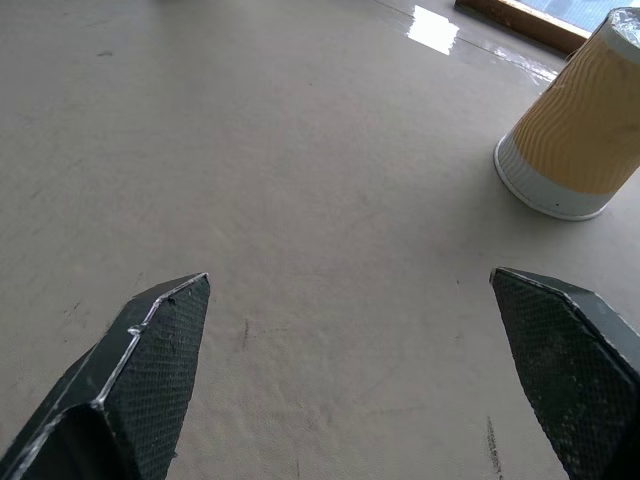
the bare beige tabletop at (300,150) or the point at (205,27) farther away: The point at (205,27)
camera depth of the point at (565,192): 21.6 centimeters
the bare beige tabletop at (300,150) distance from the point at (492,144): 12.1 centimeters
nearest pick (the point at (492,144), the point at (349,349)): The point at (349,349)
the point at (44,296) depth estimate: 15.2 centimeters
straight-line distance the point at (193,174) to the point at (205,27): 14.6 centimeters
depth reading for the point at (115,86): 23.1 centimeters
